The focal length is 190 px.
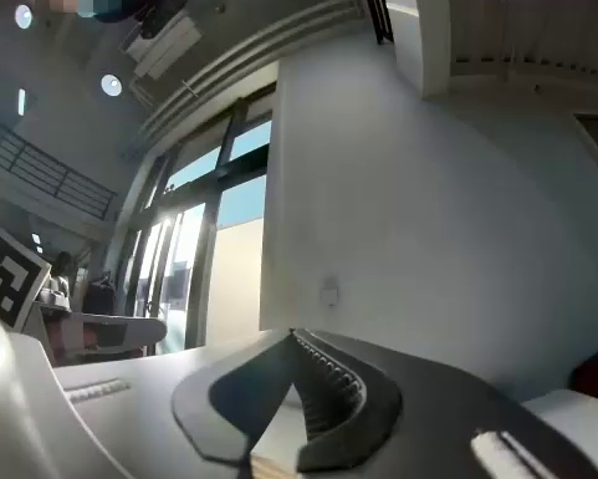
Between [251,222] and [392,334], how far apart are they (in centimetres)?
131.2

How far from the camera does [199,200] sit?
6.612ft

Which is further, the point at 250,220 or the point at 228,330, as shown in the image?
the point at 250,220

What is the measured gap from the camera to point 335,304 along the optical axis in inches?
31.20

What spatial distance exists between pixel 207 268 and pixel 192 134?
309.1 cm

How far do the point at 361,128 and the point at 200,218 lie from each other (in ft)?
5.782

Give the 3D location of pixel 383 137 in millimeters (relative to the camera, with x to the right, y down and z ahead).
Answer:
(490, -590, 955)

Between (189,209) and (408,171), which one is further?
(189,209)

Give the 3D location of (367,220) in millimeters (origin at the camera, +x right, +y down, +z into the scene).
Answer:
(321, -88, 851)

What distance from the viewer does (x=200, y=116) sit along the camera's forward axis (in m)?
2.853

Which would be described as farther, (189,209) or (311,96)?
(189,209)

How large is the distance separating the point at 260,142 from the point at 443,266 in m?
2.016

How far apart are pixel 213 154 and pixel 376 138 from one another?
2.198 m

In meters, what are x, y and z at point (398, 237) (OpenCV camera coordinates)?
(0.434, -0.011, 0.765)

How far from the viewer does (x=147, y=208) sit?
259.3 centimetres

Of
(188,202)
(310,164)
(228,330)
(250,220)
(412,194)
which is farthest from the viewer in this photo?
(188,202)

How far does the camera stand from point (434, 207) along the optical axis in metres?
0.730

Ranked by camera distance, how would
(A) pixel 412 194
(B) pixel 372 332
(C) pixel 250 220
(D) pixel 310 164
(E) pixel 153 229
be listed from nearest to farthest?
1. (B) pixel 372 332
2. (A) pixel 412 194
3. (D) pixel 310 164
4. (C) pixel 250 220
5. (E) pixel 153 229

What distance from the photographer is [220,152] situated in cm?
209.4

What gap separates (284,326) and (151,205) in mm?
2989

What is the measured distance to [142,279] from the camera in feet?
6.920

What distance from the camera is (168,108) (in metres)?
2.796

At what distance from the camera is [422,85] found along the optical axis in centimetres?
86.3
